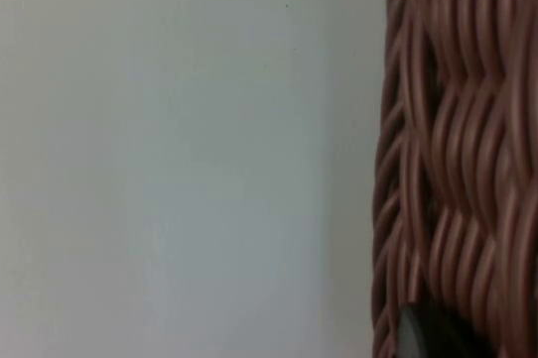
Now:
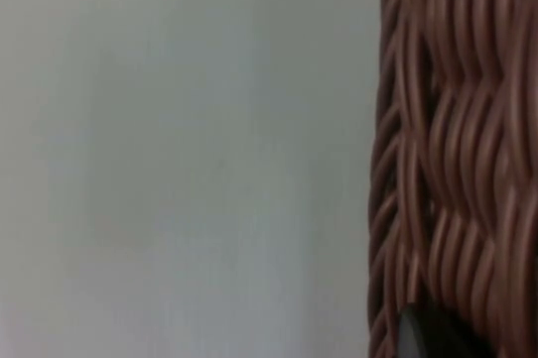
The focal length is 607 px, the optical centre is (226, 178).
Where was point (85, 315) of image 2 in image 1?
[138, 105]
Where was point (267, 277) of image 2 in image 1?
[297, 91]
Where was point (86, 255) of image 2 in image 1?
[138, 53]
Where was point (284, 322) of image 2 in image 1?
[311, 133]
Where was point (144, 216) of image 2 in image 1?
[186, 24]
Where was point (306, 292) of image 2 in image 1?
[332, 108]
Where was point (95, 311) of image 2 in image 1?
[146, 103]
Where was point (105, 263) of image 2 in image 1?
[154, 62]
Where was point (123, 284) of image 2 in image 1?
[169, 82]
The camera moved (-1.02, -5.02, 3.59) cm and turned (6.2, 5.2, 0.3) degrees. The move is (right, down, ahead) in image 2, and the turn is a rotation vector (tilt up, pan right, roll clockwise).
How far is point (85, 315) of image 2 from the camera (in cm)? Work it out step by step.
In image 1: (138, 105)
Lens distortion: small
Without the rotation = (138, 105) rotated by (-6.2, -5.2, -0.3) degrees = (81, 171)
Shift in y = 171 - 315 = -144 px
Pixels from centre = 171 - 178 = -7 px
Depth = (focal length * move down - pixels from centre * move ahead) / shift = (607 * (-5.02) - (-7) * 3.59) / (-144) = (-3047.14 - (-25.13)) / (-144) = -3022.01 / (-144) = 21.0 cm
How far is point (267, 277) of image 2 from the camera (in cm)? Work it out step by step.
In image 1: (297, 91)
Lens distortion: small
Without the rotation = (297, 91) rotated by (-6.2, -5.2, -0.3) degrees = (241, 157)
Shift in y = 157 - 277 = -120 px
Pixels from centre = 157 - 178 = -21 px
Depth = (focal length * move down - pixels from centre * move ahead) / shift = (607 * (-5.02) - (-21) * 3.59) / (-120) = (-3047.14 - (-75.39)) / (-120) = -2971.75 / (-120) = 24.8 cm
